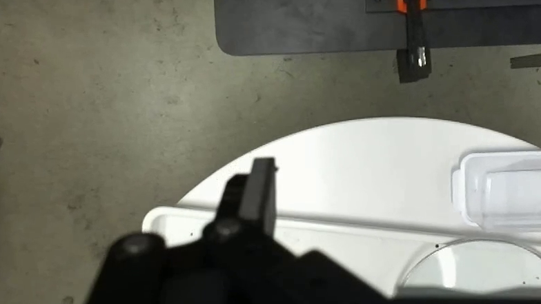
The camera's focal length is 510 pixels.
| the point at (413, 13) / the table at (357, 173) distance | 27.4 cm |
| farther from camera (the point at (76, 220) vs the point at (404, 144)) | The point at (76, 220) |
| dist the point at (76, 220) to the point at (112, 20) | 63.0 cm |
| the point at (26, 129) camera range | 163.6 cm |
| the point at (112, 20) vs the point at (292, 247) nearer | The point at (292, 247) |
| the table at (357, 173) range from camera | 71.3 cm |
